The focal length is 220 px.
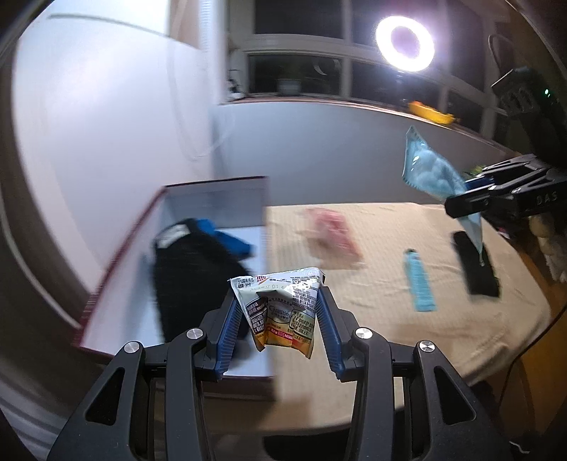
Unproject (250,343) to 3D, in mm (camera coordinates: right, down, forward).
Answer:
(-33, 123, 224)

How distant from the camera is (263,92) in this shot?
115.8cm

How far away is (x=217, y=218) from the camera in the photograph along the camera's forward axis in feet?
1.247

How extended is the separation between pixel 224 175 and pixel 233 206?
0.432 meters

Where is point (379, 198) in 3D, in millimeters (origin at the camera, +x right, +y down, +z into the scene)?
(409, -151, 822)

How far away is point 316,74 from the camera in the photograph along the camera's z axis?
42.19 inches

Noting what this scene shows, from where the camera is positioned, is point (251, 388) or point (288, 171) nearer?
point (251, 388)

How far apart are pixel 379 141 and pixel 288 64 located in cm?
83.9

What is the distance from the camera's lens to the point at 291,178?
2.525 feet

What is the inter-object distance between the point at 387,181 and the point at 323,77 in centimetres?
84.5

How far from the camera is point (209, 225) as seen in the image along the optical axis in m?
0.312

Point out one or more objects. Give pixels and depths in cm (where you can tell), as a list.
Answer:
- table (390, 319): 24.0 cm
- red-walled box (123, 250): 21.4 cm
- light-blue tube (420, 284): 27.0 cm
- pink packet (333, 234): 29.7 cm
- small white snack packet (280, 312): 10.4 cm
- bright ring light (404, 44)

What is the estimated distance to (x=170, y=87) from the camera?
0.315 m

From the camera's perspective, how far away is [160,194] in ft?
1.049

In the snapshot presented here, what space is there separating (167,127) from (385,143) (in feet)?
2.317

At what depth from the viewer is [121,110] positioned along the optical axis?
192 millimetres

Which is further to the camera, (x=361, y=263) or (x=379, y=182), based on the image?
(x=379, y=182)
